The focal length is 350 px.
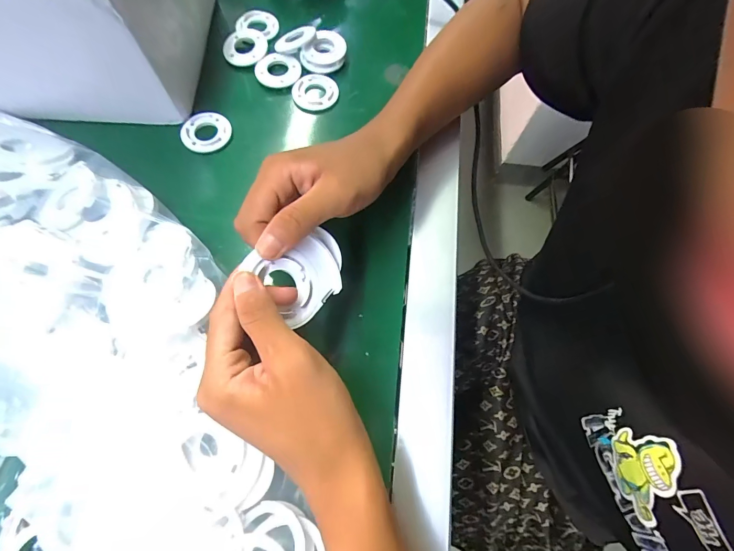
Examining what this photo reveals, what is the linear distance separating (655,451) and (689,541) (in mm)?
39

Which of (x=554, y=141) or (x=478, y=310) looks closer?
(x=478, y=310)

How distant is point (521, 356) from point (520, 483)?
0.478 ft

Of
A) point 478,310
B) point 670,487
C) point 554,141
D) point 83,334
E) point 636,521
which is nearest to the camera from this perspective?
point 670,487

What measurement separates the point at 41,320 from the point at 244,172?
225 mm

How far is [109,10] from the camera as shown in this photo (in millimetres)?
224

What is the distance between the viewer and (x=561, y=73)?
0.940ft

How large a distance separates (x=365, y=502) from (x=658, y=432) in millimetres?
166

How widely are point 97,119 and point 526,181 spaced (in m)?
1.29

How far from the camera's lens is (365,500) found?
0.574 feet

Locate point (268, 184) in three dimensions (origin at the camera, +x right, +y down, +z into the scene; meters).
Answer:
(-0.060, -0.056, 0.216)

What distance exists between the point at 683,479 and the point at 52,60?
1.560 feet

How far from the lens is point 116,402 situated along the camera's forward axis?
0.24m

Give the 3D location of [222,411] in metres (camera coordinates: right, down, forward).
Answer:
(-0.071, 0.066, 0.173)

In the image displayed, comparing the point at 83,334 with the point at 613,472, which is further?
the point at 83,334

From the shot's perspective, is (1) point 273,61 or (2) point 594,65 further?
(1) point 273,61

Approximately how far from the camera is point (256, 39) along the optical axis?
34.0 cm

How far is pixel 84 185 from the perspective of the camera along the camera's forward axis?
0.26 meters

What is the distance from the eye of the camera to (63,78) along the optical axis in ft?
0.90

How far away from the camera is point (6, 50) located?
0.25 m

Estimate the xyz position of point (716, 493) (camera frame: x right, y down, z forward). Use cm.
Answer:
(16.3, 10.1, 16.4)

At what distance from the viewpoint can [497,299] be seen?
1.367 feet

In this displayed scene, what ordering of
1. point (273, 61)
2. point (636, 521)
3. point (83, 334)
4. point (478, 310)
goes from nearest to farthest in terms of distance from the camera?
point (636, 521) → point (83, 334) → point (273, 61) → point (478, 310)
